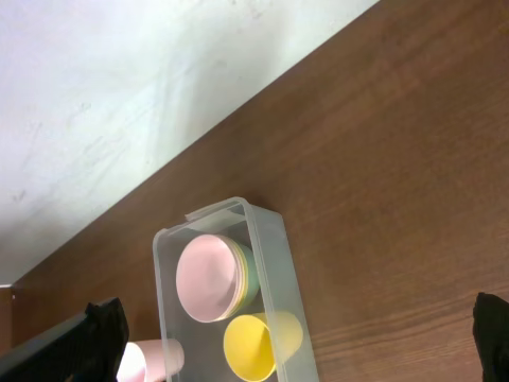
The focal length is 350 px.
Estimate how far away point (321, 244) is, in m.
0.473
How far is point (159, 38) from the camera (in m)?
0.429
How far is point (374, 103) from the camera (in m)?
0.463
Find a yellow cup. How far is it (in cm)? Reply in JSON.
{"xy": [248, 353], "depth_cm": 41.1}
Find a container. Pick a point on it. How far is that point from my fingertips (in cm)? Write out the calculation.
Where the fingertips would meet: pixel (291, 316), depth ≈ 9.5 cm
Container: pixel (232, 218), depth ≈ 49.1 cm
Ahead = object depth - fingertip depth = 49.1 - 9.5 = 39.6 cm
Right of the fingertips ≈ -8.4 cm
Down from the fingertips ≈ 0.5 cm
Straight-line distance = sqrt(ahead^2 + right^2 + down^2) = sqrt(39.6^2 + (-8.4)^2 + 0.5^2) = 40.5 cm
